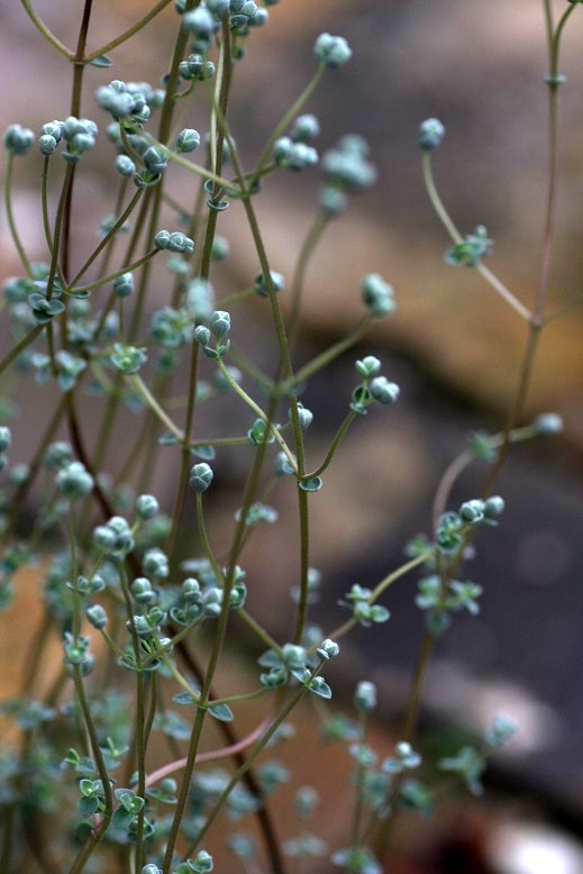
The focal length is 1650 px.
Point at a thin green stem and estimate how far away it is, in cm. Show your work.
Location: (100, 771)
Edge pixels: (78, 665), (82, 870)
Size in the image = sqrt((82 - 78)^2 + (870 - 665)^2) = 205 px
Actual size ≈ 4.9 cm
Distance from the camera = focal length * actual size / size in the image = 1650 * 4.9 / 205 = 39.4 cm
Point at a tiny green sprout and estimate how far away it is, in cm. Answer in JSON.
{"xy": [348, 166], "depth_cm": 29.1}
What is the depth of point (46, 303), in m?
0.395
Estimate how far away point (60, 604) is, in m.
0.533
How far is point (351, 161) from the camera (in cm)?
29.3
